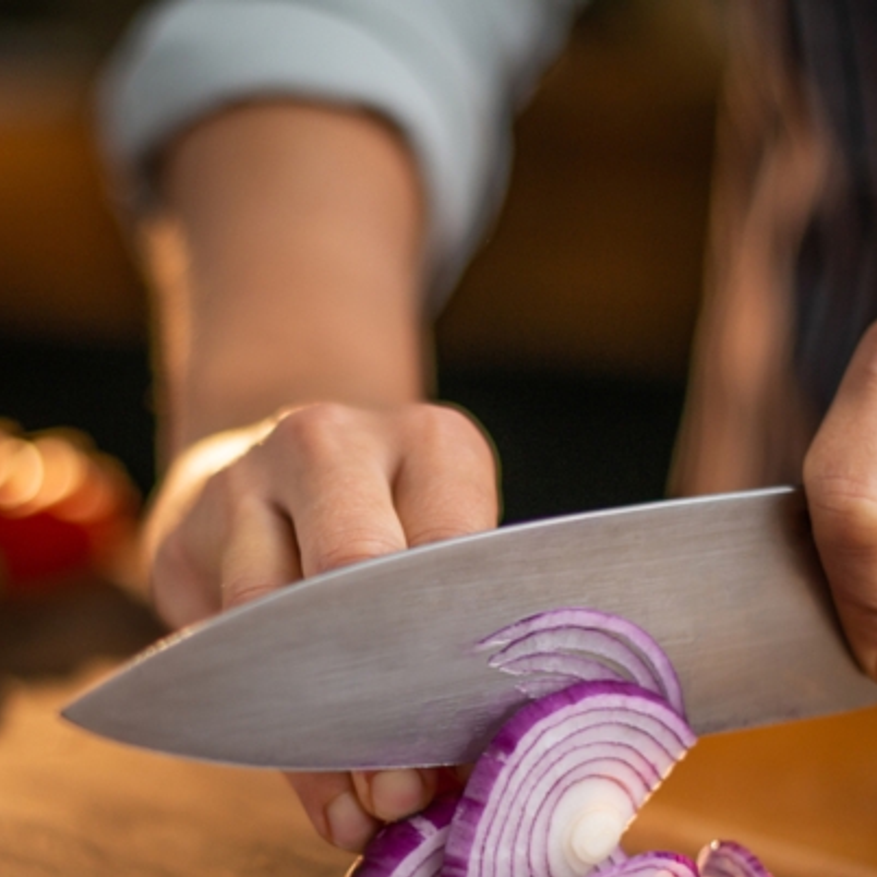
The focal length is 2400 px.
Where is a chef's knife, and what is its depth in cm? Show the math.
Location: (472, 587)
Endpoints: (66, 712), (825, 587)
Size in the image = sqrt((825 - 66)**2 + (712 - 587)**2) = 769 px
Actual size ~ 18.5 cm
Distance = focal length * actual size / size in the image = 2400 * 18.5 / 769 = 57.7 cm
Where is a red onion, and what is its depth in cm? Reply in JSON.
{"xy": [553, 801], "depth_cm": 56.0}
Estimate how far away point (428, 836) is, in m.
0.558
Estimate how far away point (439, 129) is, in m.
0.822
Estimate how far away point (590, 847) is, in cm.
56.3
